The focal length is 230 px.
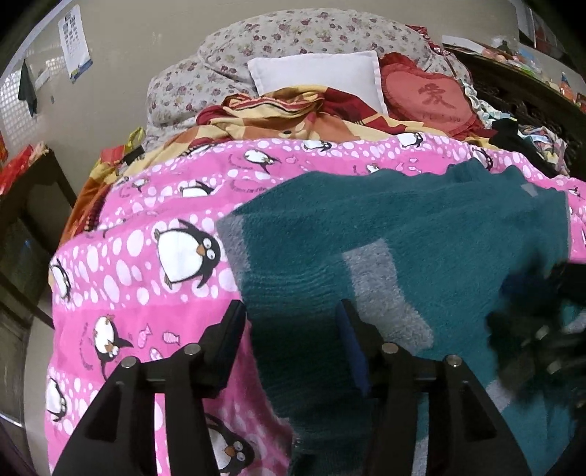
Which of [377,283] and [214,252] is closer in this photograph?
[377,283]

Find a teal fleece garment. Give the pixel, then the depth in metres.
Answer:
(421, 238), 0.122 metres

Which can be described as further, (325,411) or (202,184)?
(202,184)

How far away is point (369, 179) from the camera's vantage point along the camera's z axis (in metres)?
0.17

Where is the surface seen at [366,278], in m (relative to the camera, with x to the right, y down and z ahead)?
(0.041, 0.018, 0.118)

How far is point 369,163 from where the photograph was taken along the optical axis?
32.9 cm

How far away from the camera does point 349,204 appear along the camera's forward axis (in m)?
0.14

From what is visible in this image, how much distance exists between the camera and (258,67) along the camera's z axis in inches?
19.83

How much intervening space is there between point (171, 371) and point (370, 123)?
1.836 ft

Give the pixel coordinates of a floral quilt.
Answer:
(293,33)

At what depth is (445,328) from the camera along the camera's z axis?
9.5 centimetres

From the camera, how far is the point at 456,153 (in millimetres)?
316

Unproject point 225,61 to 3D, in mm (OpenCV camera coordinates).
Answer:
(-209, -588, 517)

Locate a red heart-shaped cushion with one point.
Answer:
(428, 98)

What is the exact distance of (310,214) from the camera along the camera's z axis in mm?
134

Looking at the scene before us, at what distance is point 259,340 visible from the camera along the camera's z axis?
10.5cm

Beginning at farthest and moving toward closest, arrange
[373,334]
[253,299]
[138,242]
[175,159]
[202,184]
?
[175,159] → [202,184] → [138,242] → [253,299] → [373,334]

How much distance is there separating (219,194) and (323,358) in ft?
0.49

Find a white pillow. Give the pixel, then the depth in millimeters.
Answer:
(318, 73), 494 millimeters

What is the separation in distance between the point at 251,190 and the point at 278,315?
0.10 m

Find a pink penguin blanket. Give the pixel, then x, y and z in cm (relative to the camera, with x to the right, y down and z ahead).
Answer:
(146,275), at (-11.2, 2.3, 14.8)

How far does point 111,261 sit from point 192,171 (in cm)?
17.6
